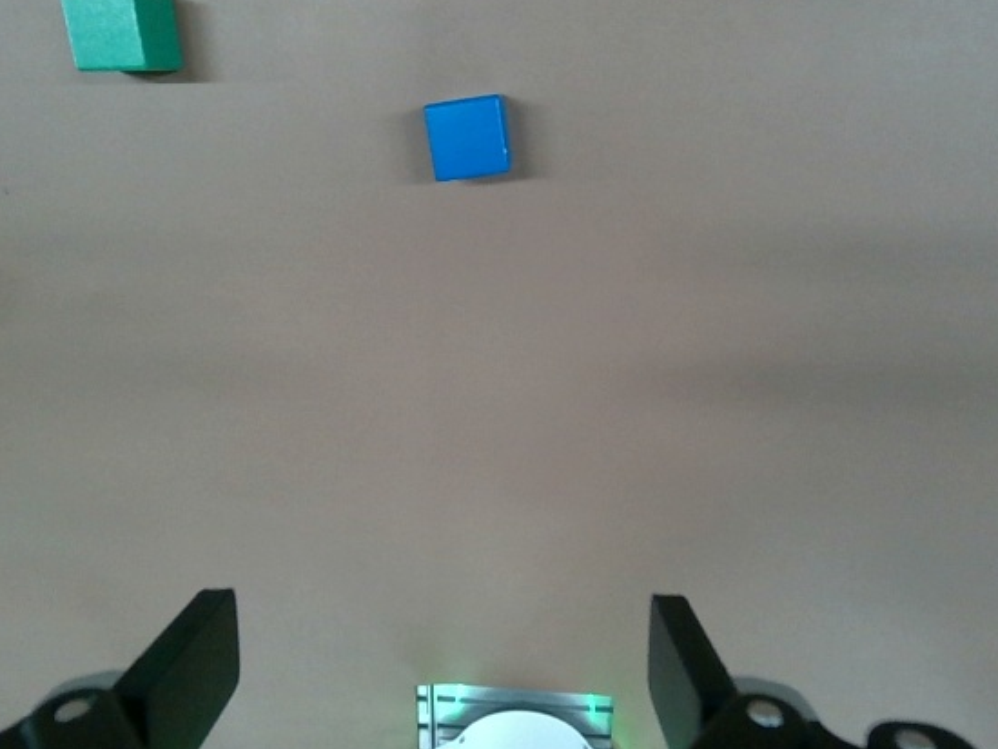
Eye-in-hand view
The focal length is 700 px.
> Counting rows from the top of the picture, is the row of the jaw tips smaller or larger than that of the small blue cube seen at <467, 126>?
larger
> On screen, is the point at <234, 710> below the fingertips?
yes
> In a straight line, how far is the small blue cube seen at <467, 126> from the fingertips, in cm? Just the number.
35.9
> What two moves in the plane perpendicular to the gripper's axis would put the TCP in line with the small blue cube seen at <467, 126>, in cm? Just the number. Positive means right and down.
-0.6, -17.3
